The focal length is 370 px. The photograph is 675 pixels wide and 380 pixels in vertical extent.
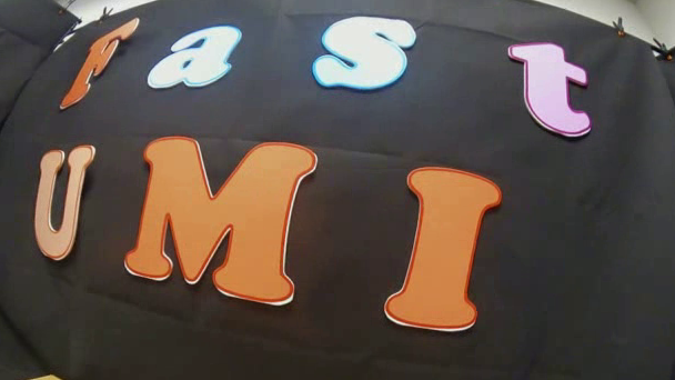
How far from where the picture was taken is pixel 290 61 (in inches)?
27.40

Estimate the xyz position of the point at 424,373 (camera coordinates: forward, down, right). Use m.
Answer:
(0.510, 0.345, 0.145)

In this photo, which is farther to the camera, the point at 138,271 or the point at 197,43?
the point at 197,43

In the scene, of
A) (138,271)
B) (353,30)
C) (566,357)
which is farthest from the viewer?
(353,30)

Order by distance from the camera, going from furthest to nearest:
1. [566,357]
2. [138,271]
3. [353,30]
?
1. [353,30]
2. [138,271]
3. [566,357]

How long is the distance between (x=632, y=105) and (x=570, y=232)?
419 mm

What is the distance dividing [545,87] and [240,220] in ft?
2.166

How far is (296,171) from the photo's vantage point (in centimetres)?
61.6

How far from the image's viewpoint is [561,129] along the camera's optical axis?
59.4 cm

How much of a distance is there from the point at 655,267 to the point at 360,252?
24.06 inches

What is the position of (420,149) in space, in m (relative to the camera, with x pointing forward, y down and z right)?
(0.611, -0.084, 0.141)

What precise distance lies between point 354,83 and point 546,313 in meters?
0.595

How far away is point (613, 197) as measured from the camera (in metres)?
0.550

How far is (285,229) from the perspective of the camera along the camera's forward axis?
23.28 inches

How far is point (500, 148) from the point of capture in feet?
1.963

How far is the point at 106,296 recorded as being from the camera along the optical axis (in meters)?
0.608

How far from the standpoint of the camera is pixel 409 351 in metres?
0.522

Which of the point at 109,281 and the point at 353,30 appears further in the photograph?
the point at 353,30

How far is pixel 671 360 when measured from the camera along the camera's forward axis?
1.402ft

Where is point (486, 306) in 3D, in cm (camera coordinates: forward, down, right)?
(52.8, 21.2, 25.1)

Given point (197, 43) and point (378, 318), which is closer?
point (378, 318)

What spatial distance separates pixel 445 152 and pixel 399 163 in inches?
3.39

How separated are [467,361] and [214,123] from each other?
0.686m
